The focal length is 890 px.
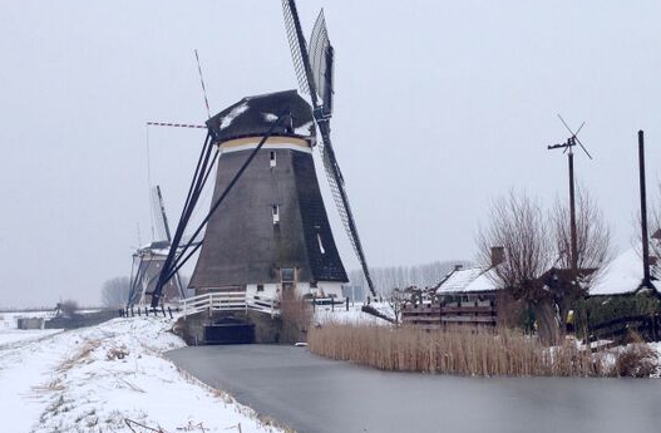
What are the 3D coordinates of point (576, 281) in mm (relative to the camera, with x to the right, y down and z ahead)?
(5778, 1534, 20950)

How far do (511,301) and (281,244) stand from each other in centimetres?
1387

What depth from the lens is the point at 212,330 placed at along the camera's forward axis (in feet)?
107

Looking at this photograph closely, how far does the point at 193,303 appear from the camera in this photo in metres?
33.7

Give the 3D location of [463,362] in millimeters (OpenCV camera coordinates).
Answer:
(2664, 2914, 17938)

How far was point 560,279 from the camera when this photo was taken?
67.9ft

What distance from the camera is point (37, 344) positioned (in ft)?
82.4

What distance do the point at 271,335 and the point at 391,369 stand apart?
554 inches

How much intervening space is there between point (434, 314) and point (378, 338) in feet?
13.7

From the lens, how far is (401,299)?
112 ft

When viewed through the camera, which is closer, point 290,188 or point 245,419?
point 245,419

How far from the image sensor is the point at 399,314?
31665mm

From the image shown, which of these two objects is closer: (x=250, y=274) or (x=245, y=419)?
(x=245, y=419)

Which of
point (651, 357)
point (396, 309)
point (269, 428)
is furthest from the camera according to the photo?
point (396, 309)

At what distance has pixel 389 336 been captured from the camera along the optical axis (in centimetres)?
2007

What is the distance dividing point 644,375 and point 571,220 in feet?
22.4

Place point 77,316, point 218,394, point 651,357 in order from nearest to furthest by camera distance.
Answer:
point 218,394, point 651,357, point 77,316

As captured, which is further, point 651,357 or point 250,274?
point 250,274

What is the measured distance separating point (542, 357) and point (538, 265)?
4.42m

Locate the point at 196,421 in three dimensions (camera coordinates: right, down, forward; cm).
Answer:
(-114, 174, 768)

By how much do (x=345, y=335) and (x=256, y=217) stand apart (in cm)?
1265

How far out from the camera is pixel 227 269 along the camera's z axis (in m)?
34.8

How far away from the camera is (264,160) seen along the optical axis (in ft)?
114
